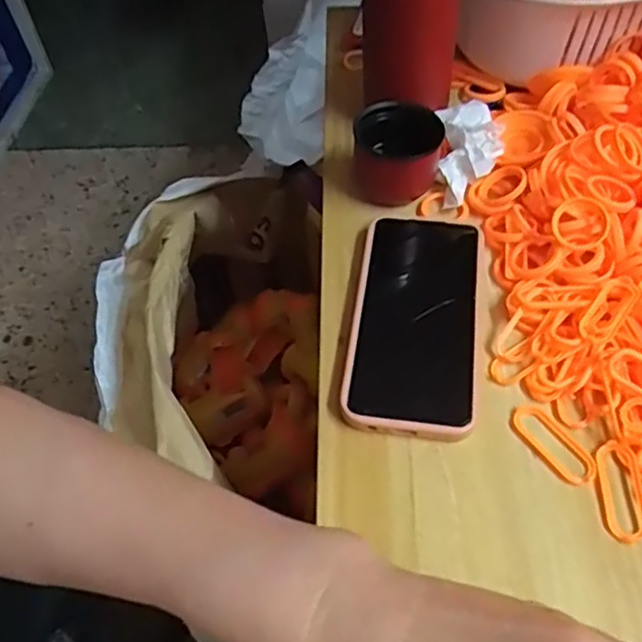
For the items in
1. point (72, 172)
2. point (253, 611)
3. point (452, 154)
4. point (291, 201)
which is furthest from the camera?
point (72, 172)

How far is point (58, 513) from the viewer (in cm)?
25.3

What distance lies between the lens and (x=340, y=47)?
624mm

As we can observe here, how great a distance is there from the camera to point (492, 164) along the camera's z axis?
1.623ft

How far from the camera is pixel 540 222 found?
0.458m

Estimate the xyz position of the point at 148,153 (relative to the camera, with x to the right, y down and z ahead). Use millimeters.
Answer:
(-429, -416, 1659)

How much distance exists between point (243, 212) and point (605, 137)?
17.75 inches

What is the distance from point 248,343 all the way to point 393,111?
0.444 meters

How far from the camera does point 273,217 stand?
2.716 feet

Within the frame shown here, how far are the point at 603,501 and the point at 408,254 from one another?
1.141ft

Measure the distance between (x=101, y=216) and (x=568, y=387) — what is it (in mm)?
1400

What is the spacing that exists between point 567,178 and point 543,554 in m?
0.246

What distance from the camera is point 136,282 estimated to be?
0.678 m

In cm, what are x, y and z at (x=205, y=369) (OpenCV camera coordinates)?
(-14.8, 6.2, 85.4)

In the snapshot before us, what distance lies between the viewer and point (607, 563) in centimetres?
34.1

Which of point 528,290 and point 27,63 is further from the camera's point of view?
point 27,63

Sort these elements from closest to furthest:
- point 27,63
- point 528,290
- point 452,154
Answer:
point 528,290 < point 452,154 < point 27,63

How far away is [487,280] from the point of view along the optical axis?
0.457 m

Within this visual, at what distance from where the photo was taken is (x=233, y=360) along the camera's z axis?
0.859m

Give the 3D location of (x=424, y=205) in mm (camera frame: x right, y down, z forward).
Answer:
(77, -86, 495)

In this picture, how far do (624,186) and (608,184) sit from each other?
1.1 cm

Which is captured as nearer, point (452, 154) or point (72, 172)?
point (452, 154)

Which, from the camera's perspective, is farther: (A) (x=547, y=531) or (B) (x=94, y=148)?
(B) (x=94, y=148)
